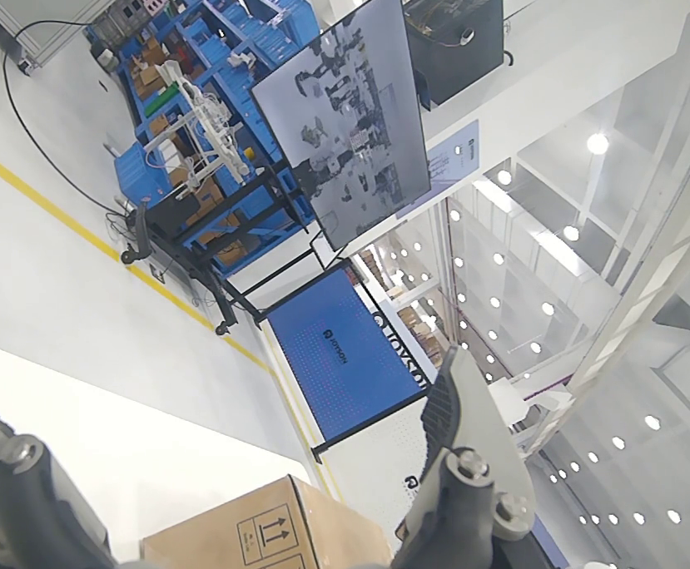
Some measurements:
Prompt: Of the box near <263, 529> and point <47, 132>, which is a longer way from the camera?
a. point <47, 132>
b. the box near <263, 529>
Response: a

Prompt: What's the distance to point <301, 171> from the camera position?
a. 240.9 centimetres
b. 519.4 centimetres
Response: a

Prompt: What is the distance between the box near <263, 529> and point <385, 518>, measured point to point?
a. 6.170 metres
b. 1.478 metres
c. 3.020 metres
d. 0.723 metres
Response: c

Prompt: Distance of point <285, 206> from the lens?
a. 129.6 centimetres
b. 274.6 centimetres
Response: b

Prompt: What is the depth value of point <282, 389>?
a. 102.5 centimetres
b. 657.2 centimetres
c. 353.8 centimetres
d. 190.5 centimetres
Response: c

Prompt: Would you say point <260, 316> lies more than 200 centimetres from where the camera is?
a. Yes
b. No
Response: a

